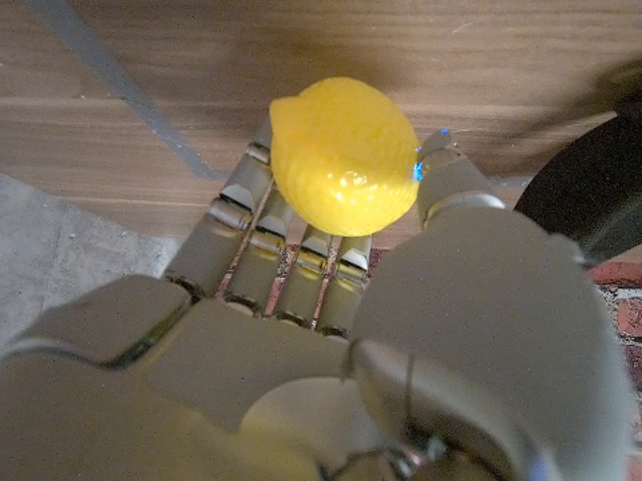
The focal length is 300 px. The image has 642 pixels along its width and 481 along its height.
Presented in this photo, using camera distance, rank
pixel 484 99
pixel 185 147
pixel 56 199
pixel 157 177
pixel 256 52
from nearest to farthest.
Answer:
pixel 256 52 < pixel 484 99 < pixel 185 147 < pixel 157 177 < pixel 56 199

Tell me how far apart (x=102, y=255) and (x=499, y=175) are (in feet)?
1.58

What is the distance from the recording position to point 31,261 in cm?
31.4

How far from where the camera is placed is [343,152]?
0.342ft

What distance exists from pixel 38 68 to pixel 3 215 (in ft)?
0.70

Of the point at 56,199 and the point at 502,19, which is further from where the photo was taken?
the point at 56,199

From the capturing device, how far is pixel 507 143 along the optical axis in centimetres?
19.3

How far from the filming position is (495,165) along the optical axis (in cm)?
21.8

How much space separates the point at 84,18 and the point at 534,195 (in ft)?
0.78

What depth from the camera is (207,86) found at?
0.525ft

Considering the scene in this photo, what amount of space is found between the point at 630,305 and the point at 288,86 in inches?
23.54

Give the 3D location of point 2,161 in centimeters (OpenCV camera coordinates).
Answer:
(-27.9, -6.4, 25.6)

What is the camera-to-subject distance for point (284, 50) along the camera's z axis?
5.37 inches

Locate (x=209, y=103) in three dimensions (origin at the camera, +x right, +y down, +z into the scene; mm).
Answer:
(-65, -73, 173)

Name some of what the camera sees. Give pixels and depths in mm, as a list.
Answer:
- yellow ball (343, 154): 104 mm

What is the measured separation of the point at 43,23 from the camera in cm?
13.1

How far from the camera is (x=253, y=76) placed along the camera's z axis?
15.3 cm

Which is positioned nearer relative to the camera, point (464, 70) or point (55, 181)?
point (464, 70)
